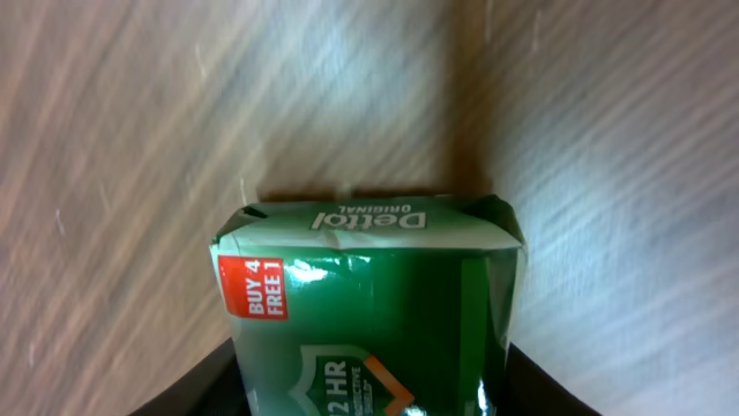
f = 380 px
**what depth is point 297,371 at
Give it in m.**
0.066 meters, roughly.

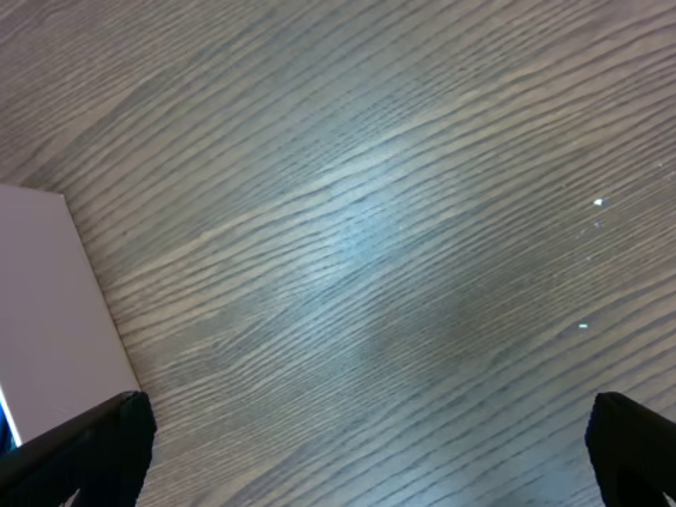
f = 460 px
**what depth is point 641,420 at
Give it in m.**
0.074 meters, roughly.

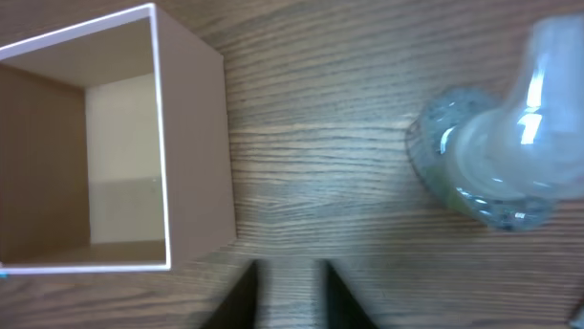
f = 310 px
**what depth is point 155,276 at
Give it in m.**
0.324 meters, roughly.

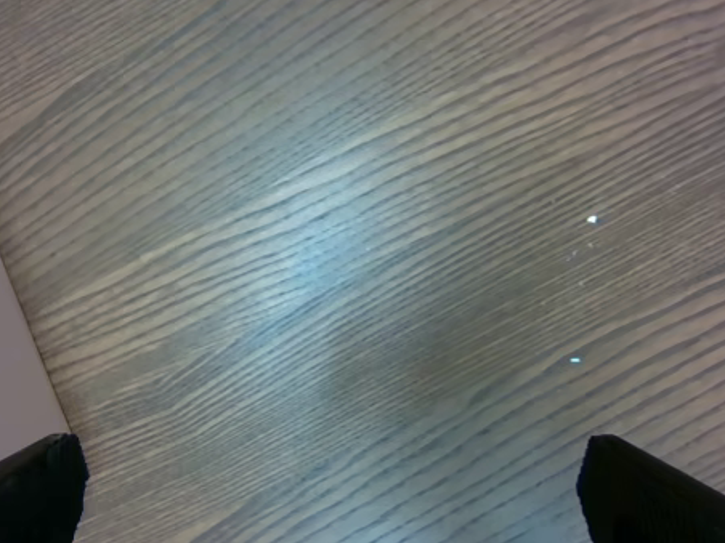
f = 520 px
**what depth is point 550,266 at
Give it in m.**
0.311 meters, roughly.

